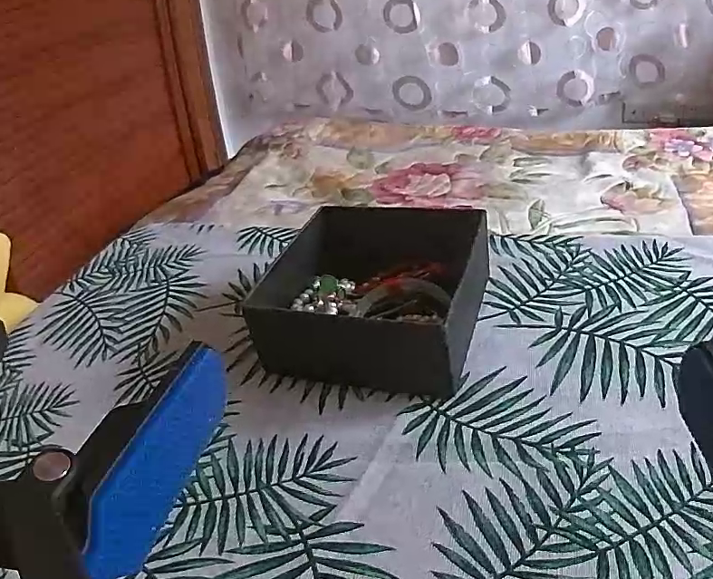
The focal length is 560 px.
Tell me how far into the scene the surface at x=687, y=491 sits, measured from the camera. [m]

Around 0.228 metres

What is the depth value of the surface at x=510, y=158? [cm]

Around 130.7 centimetres

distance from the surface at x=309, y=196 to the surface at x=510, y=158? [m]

Around 0.500 metres

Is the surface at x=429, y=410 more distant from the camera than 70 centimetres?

No

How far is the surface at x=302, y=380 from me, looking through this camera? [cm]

Around 35.9 centimetres

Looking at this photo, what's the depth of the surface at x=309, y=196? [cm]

Around 125.9 centimetres

